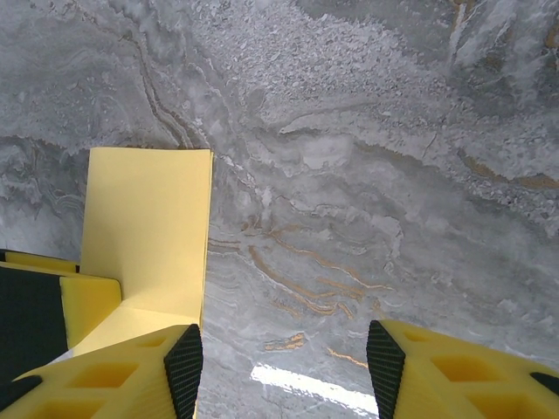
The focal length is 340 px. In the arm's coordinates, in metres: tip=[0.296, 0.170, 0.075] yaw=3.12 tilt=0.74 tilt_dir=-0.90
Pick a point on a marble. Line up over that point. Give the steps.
Marble: at (387, 170)
Spot straight below the gripper: (357, 303)
Offset right in the picture ≈ 0.016 m
Offset up in the picture ≈ 0.056 m
Picture right, in the arm's axes = (cos(yaw), sin(yaw)) = (cos(3.12), sin(3.12)) = (-1.000, 0.022)
Picture up, in the arm's axes = (-sin(yaw), cos(yaw)) = (-0.022, -1.000)
Move = offset right × picture right + offset up × picture up = 0.016 × (-1.000, 0.022) + 0.056 × (-0.022, -1.000) = (-0.017, -0.056) m
New position = tip + move = (0.296, 0.170) + (-0.017, -0.056) = (0.279, 0.114) m
Distance to move = √((-0.017)² + (-0.056)²) = 0.059 m
Already lined up (within 0.02 m)? 0.059 ≥ 0.02, so no
